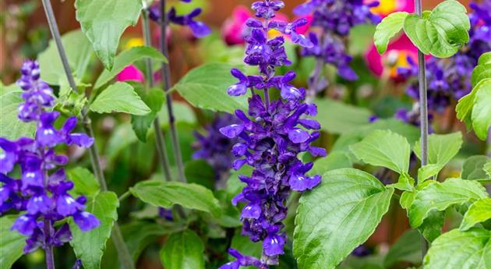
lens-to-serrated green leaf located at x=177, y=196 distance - 25.0 inches
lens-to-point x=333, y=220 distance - 22.8 inches
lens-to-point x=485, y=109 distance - 21.5 inches
